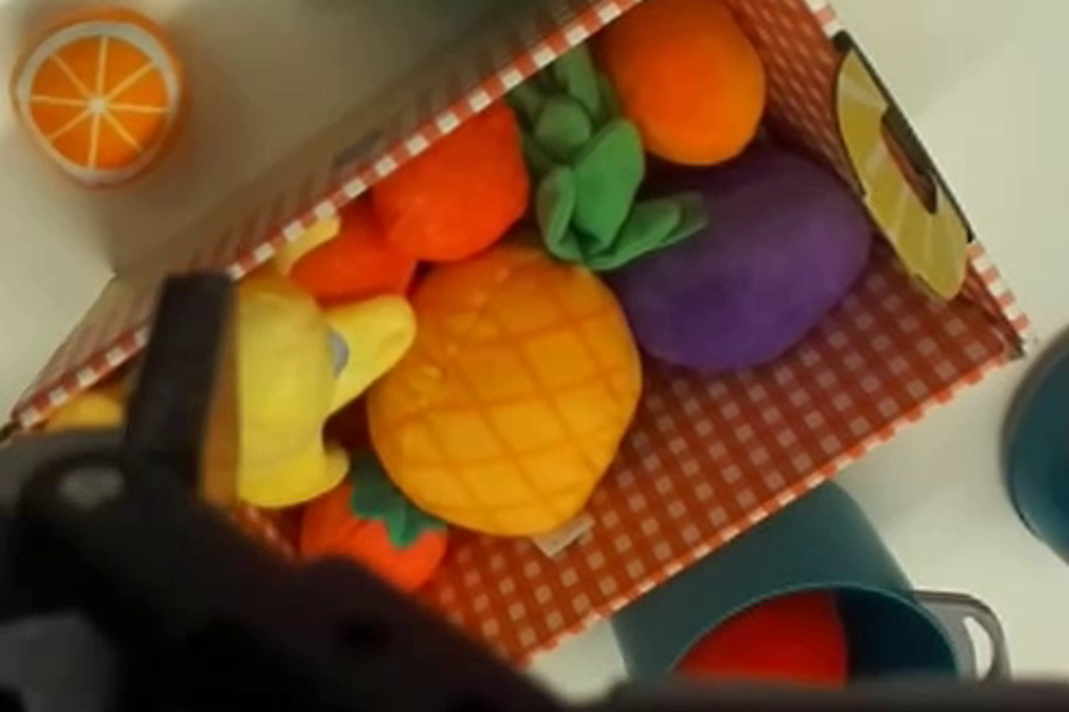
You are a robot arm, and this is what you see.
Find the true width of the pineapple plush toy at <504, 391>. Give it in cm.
7.4 centimeters
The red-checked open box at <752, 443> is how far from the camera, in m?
0.513 meters
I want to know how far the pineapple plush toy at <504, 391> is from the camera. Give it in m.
0.490 meters
